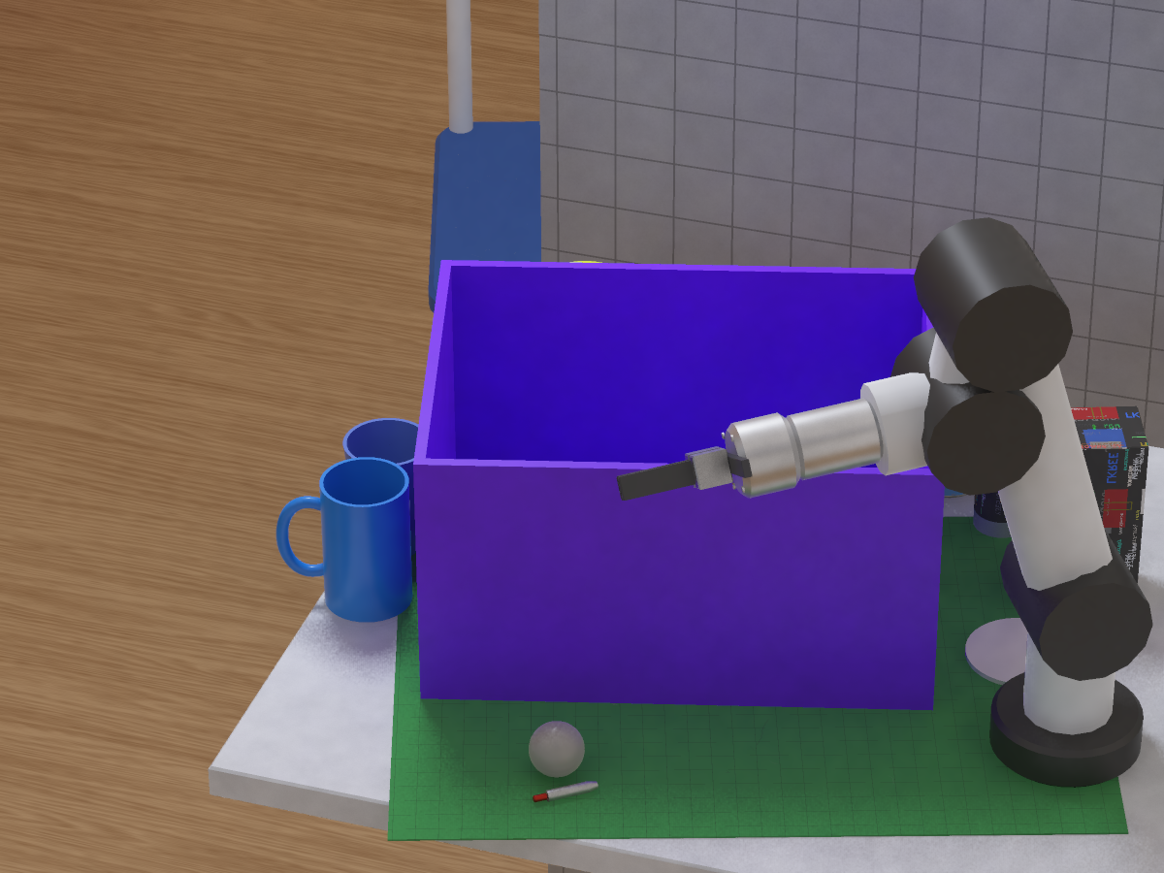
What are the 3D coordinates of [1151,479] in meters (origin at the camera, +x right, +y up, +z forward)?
(0.480, -0.036, 3.583)

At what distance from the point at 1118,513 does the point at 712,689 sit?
0.356m

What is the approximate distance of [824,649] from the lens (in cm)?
328.5

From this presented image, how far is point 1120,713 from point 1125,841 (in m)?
0.116

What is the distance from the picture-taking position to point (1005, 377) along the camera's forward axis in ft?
9.892

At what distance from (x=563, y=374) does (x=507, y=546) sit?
0.294m

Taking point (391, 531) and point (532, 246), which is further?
point (532, 246)

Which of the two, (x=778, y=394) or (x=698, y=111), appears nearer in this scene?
(x=778, y=394)

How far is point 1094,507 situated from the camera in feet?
10.290

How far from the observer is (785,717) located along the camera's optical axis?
3306 millimetres

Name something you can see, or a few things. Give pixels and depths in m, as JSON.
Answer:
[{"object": "ball", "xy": [556, 749], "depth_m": 3.216}, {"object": "mug", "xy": [359, 538], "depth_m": 3.369}]

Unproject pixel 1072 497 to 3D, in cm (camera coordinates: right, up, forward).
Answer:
(35.8, -4.4, 310.7)

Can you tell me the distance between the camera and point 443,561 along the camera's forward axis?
3255 mm

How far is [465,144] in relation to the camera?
4999mm

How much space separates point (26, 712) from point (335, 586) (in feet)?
4.953

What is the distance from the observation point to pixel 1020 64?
366.7 centimetres

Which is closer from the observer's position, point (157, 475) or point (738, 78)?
point (738, 78)

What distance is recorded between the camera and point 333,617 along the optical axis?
11.226 feet
